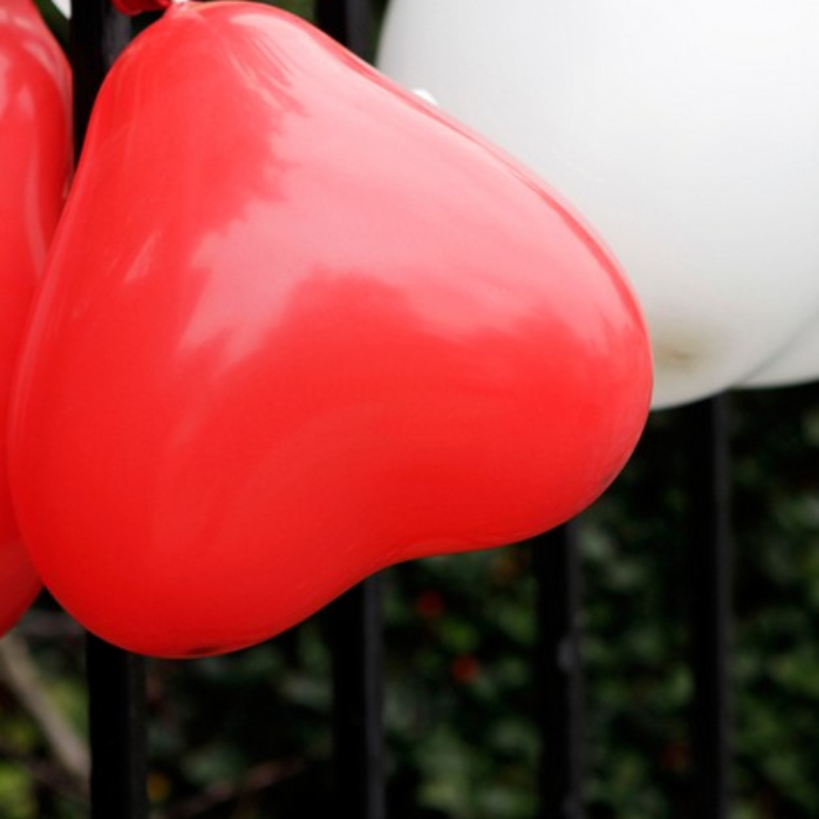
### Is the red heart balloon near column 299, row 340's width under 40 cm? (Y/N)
Y

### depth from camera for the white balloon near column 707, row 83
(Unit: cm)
Maybe 115.4 cm.

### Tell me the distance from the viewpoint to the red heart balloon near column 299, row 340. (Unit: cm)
The red heart balloon near column 299, row 340 sits about 100.8 cm away.

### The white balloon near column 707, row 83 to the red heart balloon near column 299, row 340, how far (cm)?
Just about 24.5 cm.

